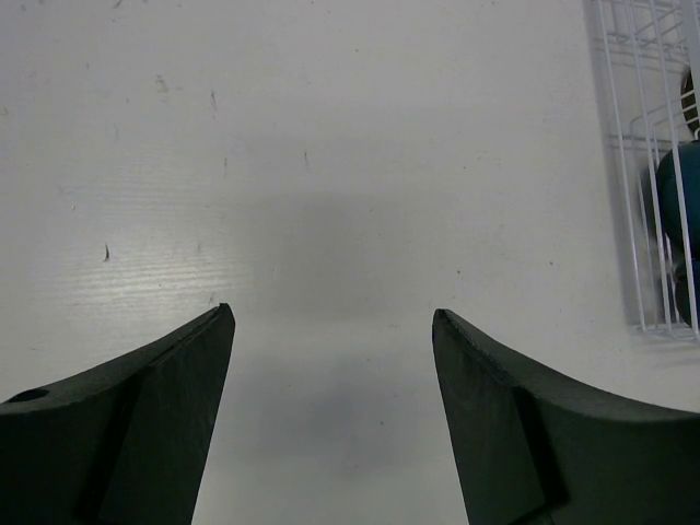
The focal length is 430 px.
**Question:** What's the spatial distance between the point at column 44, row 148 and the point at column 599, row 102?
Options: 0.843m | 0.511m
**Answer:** 0.511m

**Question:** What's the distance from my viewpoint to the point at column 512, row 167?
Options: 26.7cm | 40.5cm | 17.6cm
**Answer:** 40.5cm

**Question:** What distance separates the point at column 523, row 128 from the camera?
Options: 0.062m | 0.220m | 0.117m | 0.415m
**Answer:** 0.415m

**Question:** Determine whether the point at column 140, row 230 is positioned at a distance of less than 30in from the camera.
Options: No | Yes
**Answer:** Yes

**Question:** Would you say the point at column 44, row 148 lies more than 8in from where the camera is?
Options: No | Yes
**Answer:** Yes

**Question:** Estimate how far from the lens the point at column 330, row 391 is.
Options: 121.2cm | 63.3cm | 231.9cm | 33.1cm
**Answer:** 33.1cm

